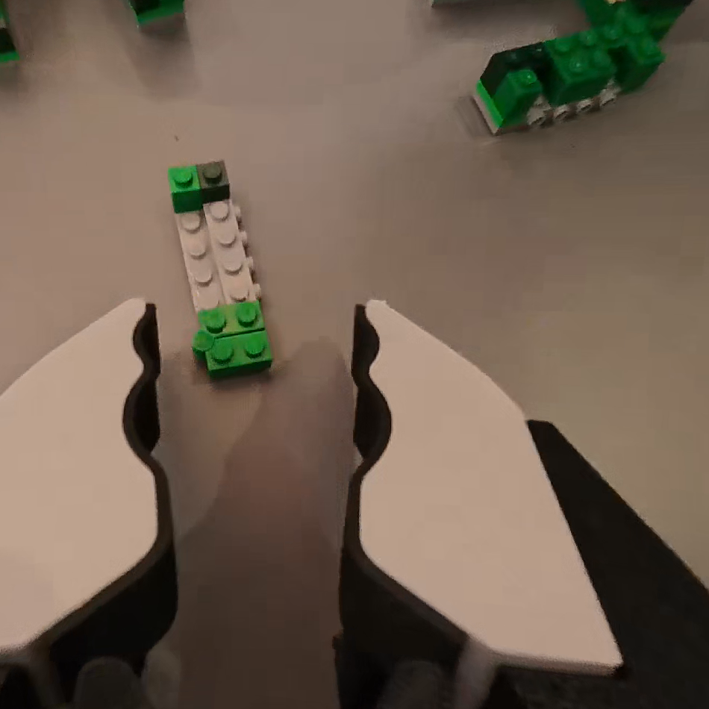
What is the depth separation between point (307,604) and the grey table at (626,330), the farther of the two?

roughly 3.9 centimeters

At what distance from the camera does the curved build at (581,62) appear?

roughly 18.1 centimeters

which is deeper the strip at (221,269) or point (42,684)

the strip at (221,269)

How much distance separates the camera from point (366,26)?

roughly 19.6 centimeters

